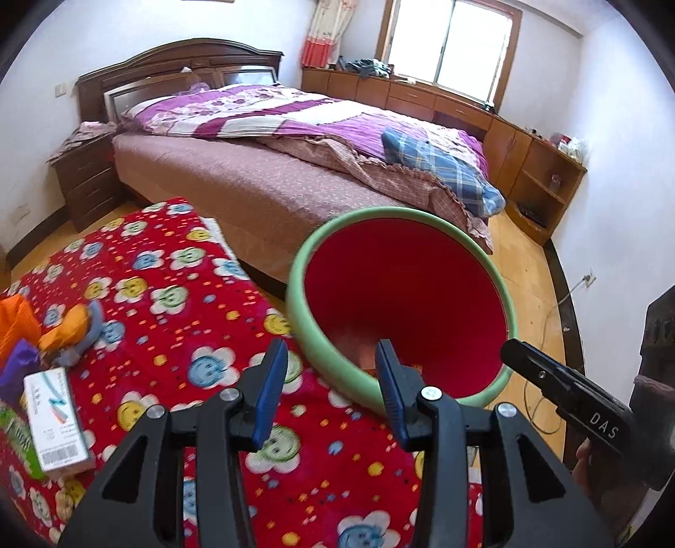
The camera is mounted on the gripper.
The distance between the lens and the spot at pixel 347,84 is 236.5 centimeters.
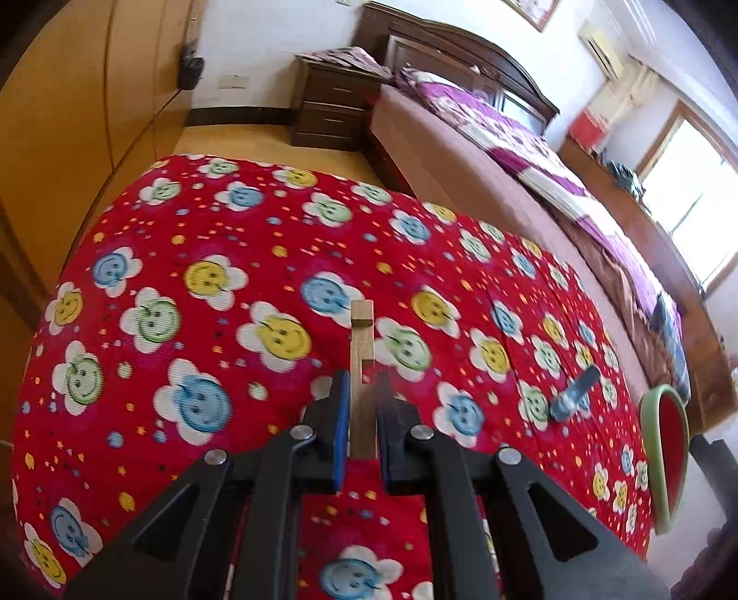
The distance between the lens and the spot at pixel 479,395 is 16.7 centimeters.
